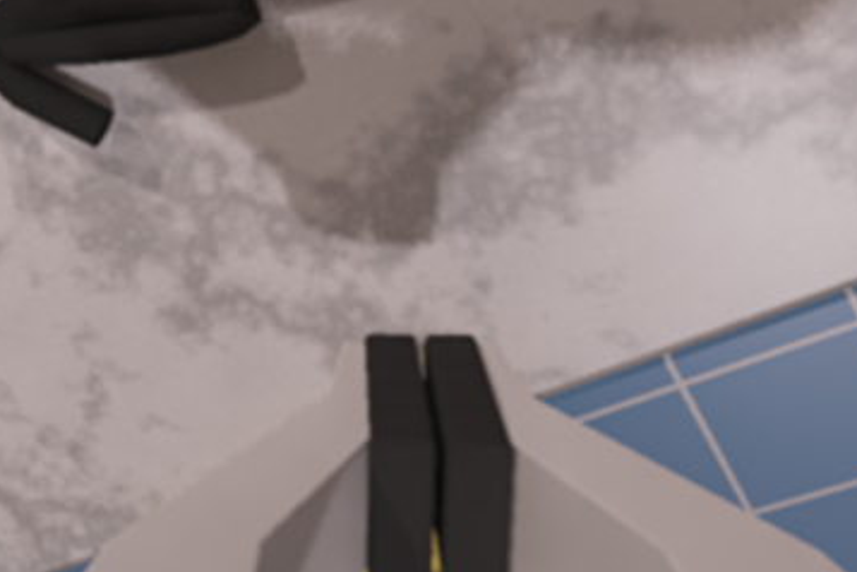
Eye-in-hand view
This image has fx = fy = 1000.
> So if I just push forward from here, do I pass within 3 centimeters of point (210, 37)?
no
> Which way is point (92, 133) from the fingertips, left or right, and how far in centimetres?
left 4.9 centimeters
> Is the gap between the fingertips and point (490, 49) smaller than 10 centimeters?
yes
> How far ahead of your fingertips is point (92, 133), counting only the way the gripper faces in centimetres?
2.7 centimeters
